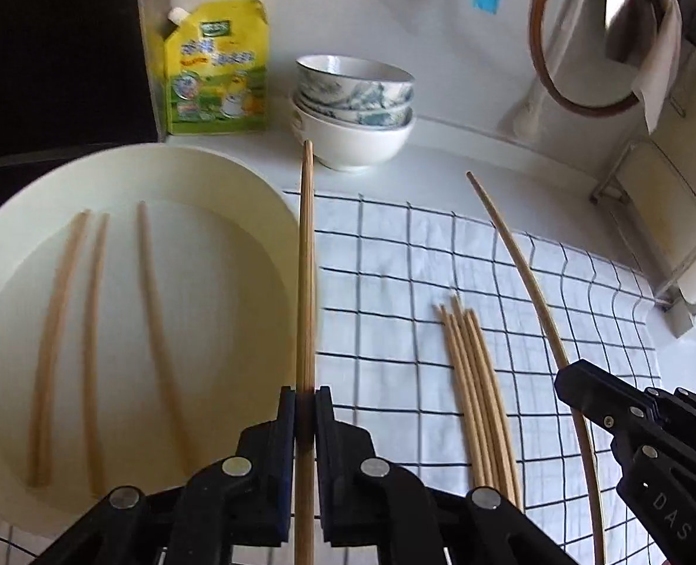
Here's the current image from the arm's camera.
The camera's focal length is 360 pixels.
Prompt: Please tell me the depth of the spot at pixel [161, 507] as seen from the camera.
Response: The camera sees the spot at pixel [161, 507] at a depth of 6.2cm.

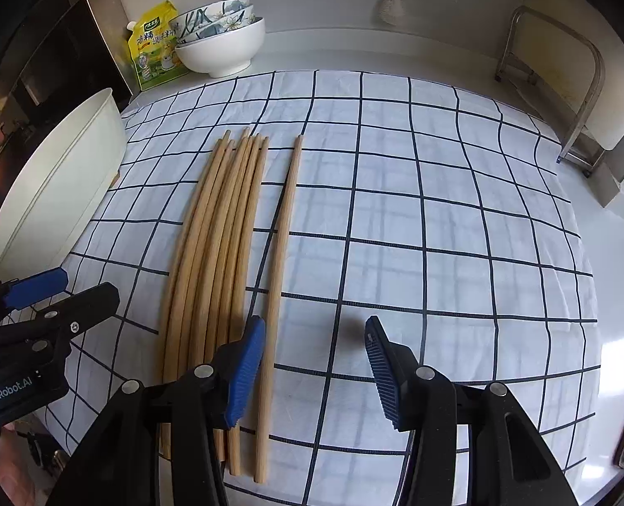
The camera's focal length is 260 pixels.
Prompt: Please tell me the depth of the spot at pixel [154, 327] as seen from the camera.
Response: The camera sees the spot at pixel [154, 327] at a depth of 13.2cm.

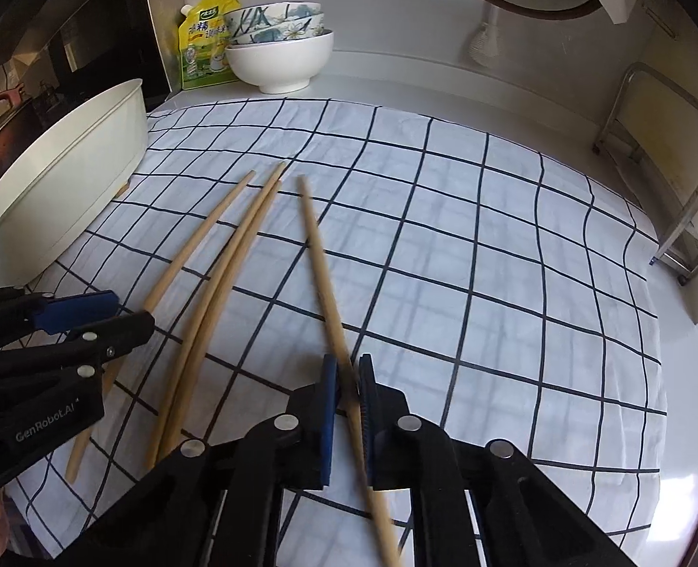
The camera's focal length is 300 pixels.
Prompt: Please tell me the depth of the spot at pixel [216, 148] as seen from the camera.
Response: The camera sees the spot at pixel [216, 148] at a depth of 22.9cm.

